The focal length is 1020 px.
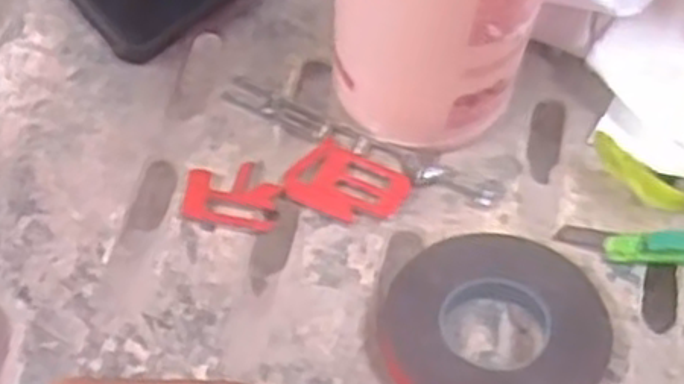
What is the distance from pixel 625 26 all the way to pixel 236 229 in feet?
0.62

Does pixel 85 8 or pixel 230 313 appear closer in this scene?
pixel 230 313

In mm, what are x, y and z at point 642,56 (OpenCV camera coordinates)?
(128, -58, 443)

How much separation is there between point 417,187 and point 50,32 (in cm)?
16.8

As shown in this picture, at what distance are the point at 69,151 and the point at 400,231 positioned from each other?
0.14m

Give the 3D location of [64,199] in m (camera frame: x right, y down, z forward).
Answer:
(-0.109, 0.003, 0.396)

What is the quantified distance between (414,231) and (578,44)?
0.372 feet

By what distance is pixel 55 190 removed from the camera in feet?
1.30

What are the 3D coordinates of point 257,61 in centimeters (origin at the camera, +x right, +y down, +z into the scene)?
(-3.8, -5.9, 45.6)

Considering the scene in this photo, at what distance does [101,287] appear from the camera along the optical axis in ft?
1.25

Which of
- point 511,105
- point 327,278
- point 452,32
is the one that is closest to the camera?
point 452,32

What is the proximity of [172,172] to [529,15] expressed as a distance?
156 mm

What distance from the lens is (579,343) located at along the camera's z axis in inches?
14.70

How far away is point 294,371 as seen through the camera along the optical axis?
378 mm

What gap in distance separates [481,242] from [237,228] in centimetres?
9.7

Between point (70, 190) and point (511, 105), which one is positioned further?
point (511, 105)

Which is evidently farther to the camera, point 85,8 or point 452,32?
point 85,8

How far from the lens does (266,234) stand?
1.349ft

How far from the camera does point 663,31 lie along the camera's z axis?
0.44 m

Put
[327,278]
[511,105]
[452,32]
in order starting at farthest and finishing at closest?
[511,105]
[327,278]
[452,32]

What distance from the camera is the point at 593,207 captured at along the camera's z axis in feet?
1.40

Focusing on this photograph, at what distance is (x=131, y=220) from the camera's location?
15.81 inches

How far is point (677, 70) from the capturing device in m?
0.44
